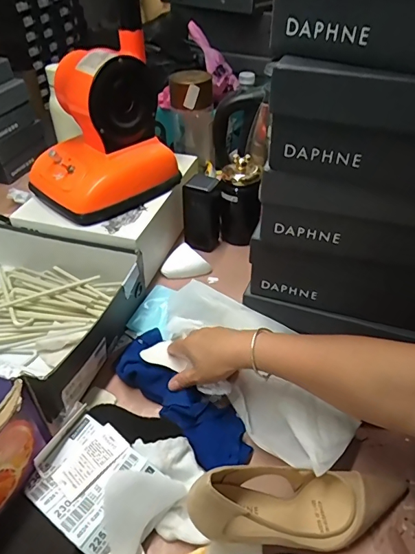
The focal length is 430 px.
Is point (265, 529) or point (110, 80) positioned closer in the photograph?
point (265, 529)

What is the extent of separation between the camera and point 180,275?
2.452 feet

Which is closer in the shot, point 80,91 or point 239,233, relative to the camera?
point 80,91

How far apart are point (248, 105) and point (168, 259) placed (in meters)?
0.328

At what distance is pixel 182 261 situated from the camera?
29.59 inches

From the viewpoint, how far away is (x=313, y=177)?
1.422 ft

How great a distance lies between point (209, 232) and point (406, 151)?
0.440 meters

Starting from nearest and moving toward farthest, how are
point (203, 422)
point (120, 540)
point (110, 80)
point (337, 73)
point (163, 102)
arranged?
point (337, 73)
point (120, 540)
point (203, 422)
point (110, 80)
point (163, 102)

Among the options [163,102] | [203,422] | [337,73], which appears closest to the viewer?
[337,73]

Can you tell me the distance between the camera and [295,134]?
41.0 centimetres

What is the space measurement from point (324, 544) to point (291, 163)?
0.380m

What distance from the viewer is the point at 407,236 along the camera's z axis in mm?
441

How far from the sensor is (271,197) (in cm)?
46.7

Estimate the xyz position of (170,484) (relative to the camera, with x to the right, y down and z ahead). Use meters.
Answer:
(-0.039, 0.217, 0.437)

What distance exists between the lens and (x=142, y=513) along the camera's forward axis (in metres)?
0.422

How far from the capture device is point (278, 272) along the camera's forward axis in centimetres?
54.1

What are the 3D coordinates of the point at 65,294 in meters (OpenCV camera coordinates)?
(-0.226, 0.029, 0.685)

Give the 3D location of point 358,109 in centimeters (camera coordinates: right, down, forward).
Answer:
(12.9, -14.3, 37.4)

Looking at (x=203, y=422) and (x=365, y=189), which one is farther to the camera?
(x=203, y=422)

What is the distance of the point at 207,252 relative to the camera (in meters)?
0.805

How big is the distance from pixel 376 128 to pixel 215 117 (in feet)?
1.724

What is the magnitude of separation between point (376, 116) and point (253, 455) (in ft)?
1.253

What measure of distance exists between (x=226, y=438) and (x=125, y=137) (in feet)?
1.528
